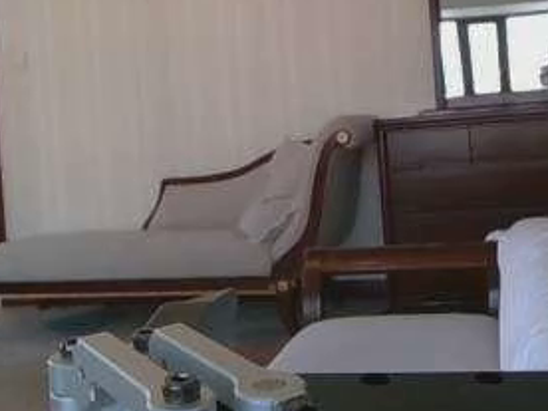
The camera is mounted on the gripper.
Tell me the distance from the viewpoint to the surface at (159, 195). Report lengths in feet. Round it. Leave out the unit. 13
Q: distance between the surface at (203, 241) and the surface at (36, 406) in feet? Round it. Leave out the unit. 3
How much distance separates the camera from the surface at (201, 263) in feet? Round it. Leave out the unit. 11
